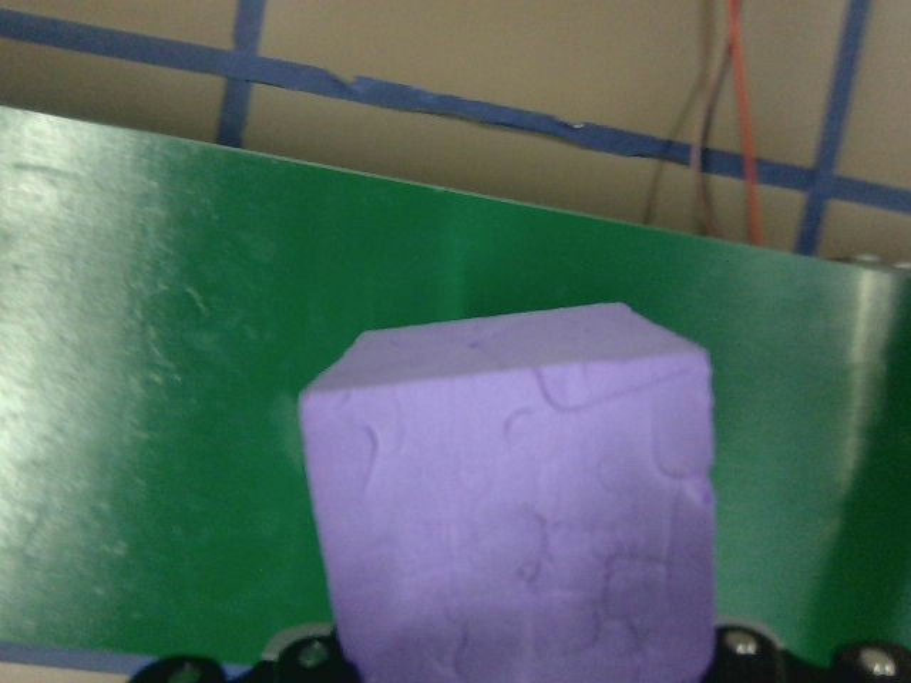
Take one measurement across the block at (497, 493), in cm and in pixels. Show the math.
Physical span ≈ 6.2 cm
Edges: (311, 493), (712, 493)
Span in the image = 712 - 311 = 401 px
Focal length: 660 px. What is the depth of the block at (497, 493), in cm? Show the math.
Distance = focal length × physical span / span in the image = 660 × 6.2 / 401 = 10.2 cm
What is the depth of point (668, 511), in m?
0.102
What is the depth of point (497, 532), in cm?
10.2
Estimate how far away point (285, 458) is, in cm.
19.5
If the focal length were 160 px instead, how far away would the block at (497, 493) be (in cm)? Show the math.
Distance = focal length × physical span / span in the image = 160 × 6.2 / 401 = 2.5 cm
